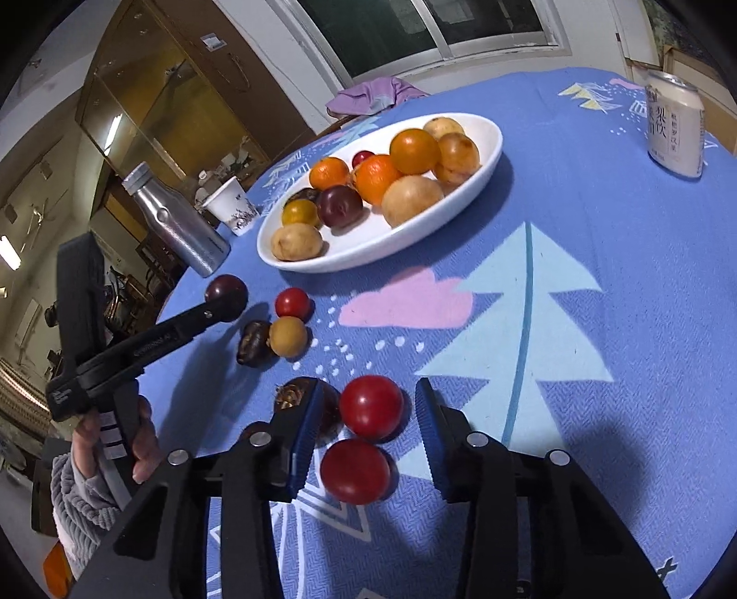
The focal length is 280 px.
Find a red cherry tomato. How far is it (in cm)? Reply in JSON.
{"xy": [372, 414], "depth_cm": 11.7}
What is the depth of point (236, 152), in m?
1.296
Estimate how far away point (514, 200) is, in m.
0.179
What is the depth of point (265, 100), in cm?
99.0
